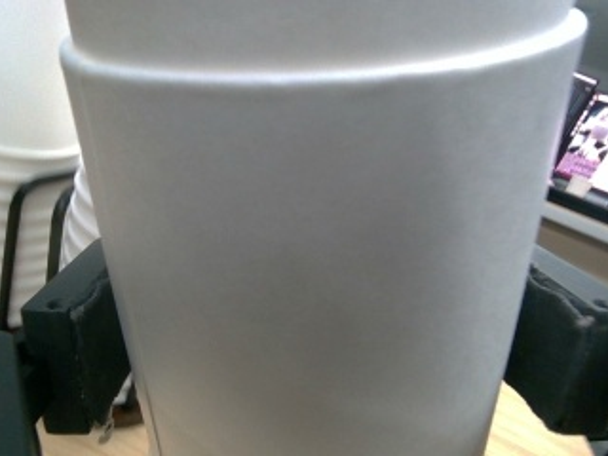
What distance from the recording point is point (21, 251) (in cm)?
24.3

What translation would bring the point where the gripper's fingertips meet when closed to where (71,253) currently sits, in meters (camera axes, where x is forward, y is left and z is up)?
(0.108, 0.130, -0.008)

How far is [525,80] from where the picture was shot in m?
0.043

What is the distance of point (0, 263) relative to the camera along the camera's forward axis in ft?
0.790

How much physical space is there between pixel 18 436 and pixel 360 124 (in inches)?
2.02

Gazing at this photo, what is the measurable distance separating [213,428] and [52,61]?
234 millimetres

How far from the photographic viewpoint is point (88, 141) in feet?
0.160

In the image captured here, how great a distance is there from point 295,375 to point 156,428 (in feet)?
0.104

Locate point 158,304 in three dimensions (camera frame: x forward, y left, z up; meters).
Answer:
(0.053, 0.019, -0.010)

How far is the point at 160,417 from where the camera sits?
0.065 m

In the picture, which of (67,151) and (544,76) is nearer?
(544,76)

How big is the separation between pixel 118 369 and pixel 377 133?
0.065m

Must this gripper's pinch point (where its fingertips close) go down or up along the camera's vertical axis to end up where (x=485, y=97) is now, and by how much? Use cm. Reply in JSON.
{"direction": "up", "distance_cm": 1.9}

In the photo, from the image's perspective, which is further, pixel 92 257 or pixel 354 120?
pixel 92 257

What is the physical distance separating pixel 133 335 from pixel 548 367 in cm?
7.1

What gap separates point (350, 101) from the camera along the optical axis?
0.039 meters

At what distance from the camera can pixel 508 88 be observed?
0.140ft

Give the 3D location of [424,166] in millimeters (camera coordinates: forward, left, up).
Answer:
(43, -12, 6)

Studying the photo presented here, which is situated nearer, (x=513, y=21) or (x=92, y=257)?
(x=513, y=21)

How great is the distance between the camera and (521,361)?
81 mm

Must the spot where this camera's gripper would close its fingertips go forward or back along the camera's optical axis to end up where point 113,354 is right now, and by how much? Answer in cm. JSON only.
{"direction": "back", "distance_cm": 4.0}

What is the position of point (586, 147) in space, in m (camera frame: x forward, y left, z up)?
(1.796, -1.165, 0.336)

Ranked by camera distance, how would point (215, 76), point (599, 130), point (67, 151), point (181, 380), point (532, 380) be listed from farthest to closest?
1. point (599, 130)
2. point (67, 151)
3. point (532, 380)
4. point (181, 380)
5. point (215, 76)

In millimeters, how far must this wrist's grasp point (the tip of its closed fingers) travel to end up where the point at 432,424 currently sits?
58

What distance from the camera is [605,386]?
0.072 metres

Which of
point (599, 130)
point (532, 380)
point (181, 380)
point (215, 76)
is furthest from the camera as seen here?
point (599, 130)

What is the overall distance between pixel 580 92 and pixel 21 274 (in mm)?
2084
